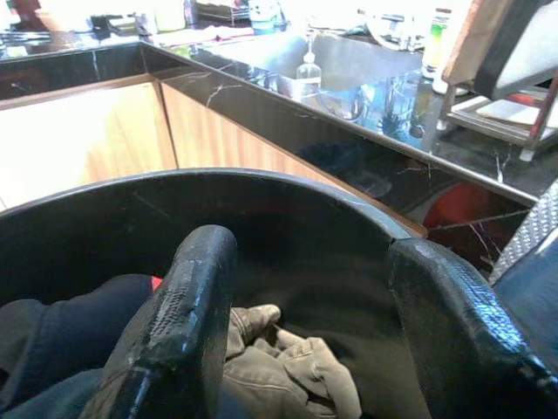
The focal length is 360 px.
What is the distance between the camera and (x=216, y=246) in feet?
0.28

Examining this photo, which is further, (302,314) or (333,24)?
(333,24)

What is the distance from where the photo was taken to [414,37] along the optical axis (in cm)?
82.5

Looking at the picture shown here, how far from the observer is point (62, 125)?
1.04m

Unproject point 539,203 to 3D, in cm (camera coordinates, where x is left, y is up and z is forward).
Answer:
(-21.5, 0.5, 29.5)

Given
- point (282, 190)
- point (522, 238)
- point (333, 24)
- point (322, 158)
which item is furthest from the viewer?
point (333, 24)

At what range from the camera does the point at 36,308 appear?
16.0 centimetres

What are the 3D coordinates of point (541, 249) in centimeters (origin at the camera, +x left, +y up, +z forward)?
(-22.1, -3.3, 30.0)

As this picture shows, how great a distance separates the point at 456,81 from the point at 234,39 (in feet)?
2.82

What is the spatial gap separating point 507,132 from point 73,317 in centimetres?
44.2

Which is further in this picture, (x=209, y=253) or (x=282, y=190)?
(x=282, y=190)

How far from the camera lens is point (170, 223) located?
278 millimetres

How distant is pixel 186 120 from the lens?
1.04m

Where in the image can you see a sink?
(323, 61)

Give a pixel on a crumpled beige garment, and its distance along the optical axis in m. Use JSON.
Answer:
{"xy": [279, 367], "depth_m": 0.258}

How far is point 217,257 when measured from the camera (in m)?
0.08

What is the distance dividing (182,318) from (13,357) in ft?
0.42

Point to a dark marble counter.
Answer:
(262,97)

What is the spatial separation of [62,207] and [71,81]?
96.5 centimetres

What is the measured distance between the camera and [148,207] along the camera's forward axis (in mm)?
268
